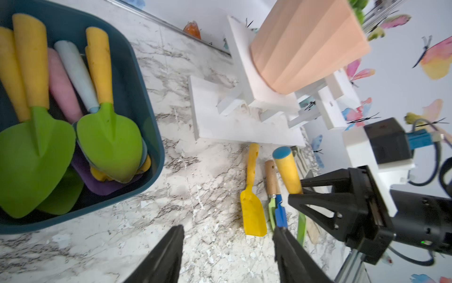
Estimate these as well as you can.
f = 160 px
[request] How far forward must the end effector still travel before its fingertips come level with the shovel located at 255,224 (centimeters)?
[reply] 16.1 cm.
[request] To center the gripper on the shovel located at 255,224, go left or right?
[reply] Right.
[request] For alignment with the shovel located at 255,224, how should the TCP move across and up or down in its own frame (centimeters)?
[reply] 5.6 cm to the right; 20.0 cm down.
